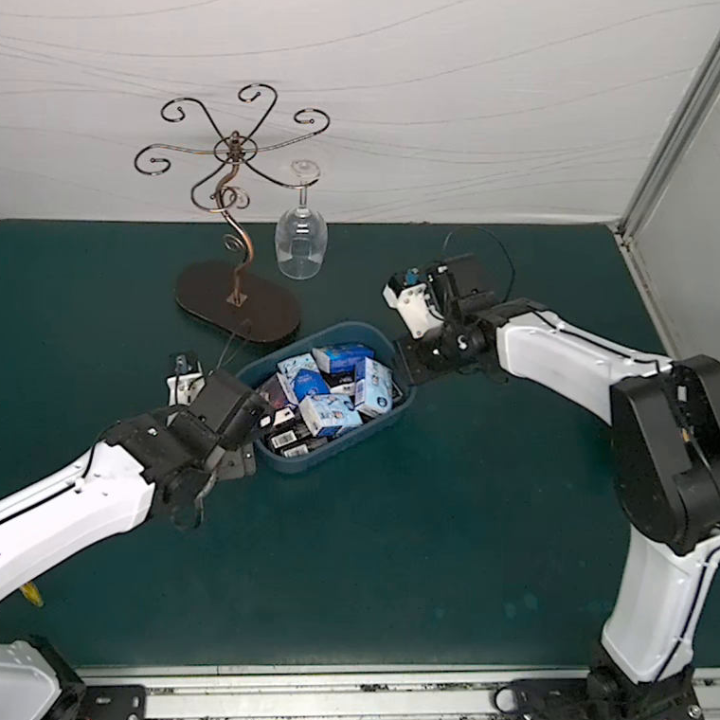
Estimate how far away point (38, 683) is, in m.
0.613
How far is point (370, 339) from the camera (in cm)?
102.0
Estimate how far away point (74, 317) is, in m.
1.151
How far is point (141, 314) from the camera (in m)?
1.160
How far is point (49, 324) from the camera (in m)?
1.118
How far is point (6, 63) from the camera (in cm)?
100.5
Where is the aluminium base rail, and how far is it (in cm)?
(230, 716), 76.1 cm
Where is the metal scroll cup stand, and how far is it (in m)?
(240, 297), 1.111 m
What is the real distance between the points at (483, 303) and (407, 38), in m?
0.418
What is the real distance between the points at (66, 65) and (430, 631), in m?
0.905
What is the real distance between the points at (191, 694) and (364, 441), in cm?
37.1
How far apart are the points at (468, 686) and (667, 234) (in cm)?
82.5
